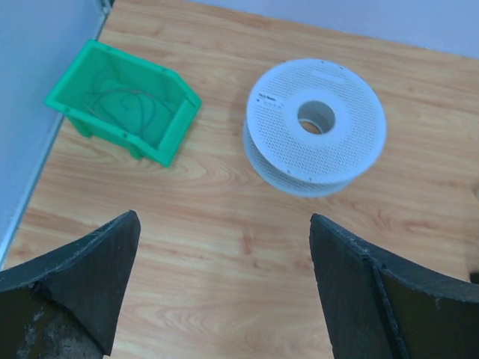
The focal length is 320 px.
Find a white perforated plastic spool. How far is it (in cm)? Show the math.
Location: (309, 91)
Opposite edges: (244, 127), (385, 127)
Apparent size = 385 - 244 = 141 px
True size ~ 20.0 cm
Depth = focal length * true size / apparent size = 320 * 20.0 / 141 = 45.4 cm
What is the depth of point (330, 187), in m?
0.483
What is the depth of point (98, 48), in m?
0.464
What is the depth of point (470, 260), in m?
0.464
